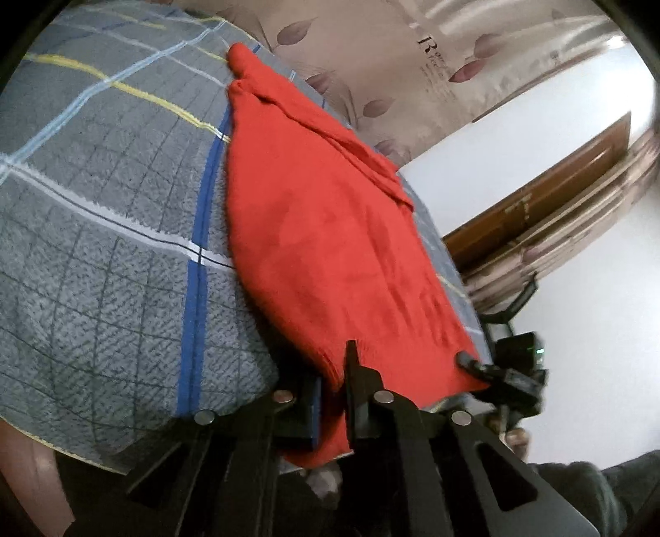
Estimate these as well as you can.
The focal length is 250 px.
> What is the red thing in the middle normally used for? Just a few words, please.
Wearing as clothing
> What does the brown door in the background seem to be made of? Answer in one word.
Wood
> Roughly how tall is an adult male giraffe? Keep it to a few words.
About 5 to 5.5 metres
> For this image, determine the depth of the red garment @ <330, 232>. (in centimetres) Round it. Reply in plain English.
19 cm, roughly.
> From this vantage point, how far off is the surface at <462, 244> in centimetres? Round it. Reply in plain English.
About 118 cm.
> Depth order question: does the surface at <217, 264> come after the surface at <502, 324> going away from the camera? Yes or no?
no
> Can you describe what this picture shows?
A red piece of clothing lies on a grey bedspread with blue, white and yellow stripes, with black gripper jaws at the bottom and another gripper device off to the right.
